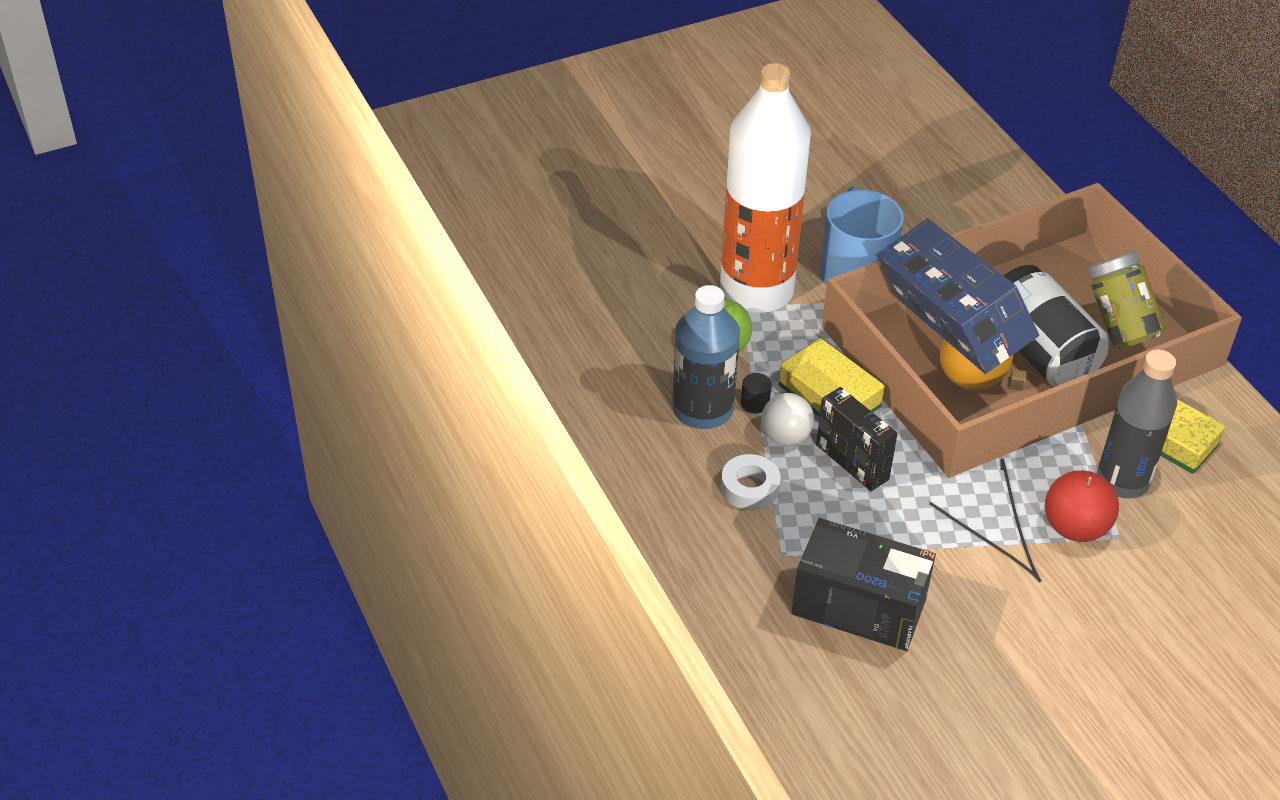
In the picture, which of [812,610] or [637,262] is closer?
[812,610]

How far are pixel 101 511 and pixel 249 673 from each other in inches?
15.95

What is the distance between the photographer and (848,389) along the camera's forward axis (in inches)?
78.92

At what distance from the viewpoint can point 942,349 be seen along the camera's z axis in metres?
2.026

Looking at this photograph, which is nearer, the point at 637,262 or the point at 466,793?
the point at 637,262

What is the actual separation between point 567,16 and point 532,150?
1.505 meters

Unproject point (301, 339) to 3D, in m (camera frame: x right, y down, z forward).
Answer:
(-0.451, -0.081, 2.441)

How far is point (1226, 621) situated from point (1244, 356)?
54.38 inches

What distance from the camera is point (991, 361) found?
6.352 feet

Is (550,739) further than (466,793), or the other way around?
(466,793)

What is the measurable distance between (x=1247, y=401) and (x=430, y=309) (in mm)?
952

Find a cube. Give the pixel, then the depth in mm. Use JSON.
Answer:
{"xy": [1018, 379], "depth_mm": 2042}

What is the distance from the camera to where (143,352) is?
307.7 cm

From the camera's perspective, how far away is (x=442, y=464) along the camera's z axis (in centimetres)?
184.7

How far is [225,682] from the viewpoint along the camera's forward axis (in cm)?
262.3

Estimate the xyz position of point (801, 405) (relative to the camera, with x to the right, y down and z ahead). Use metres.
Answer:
(0.173, 0.006, 1.961)

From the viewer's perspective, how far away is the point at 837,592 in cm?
178.4

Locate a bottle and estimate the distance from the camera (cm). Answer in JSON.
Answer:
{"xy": [705, 362], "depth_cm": 193.3}

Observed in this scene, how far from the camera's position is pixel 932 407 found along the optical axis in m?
1.945
